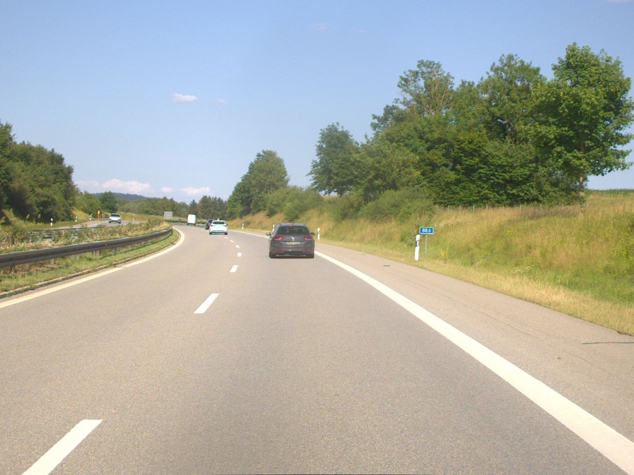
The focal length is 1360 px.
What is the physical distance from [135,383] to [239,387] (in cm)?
106

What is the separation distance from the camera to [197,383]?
12998 millimetres

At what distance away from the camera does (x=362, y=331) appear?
1919 cm

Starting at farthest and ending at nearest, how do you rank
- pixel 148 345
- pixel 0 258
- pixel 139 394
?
pixel 0 258
pixel 148 345
pixel 139 394

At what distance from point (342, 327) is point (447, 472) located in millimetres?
11264

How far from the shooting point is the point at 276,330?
63.3 ft

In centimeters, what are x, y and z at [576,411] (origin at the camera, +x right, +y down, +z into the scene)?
(211, 140, 1104)

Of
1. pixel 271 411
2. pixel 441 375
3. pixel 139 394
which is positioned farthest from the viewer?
pixel 441 375

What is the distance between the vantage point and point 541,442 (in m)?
9.59

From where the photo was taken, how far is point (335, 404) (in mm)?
11443

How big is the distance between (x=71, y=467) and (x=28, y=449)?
81 cm

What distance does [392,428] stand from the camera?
33.2ft

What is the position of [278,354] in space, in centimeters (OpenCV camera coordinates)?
(-45, 135, 1581)

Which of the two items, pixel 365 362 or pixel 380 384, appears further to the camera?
pixel 365 362

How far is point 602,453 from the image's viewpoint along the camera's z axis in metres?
9.35

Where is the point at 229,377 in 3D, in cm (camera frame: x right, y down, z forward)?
(-87, 138, 1349)

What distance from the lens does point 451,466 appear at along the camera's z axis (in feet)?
28.3

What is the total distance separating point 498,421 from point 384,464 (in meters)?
2.03

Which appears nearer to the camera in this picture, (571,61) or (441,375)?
(441,375)

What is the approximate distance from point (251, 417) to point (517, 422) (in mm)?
2090

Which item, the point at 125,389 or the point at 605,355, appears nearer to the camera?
the point at 125,389

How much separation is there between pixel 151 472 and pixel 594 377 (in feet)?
20.7

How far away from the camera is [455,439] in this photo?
9.70 meters
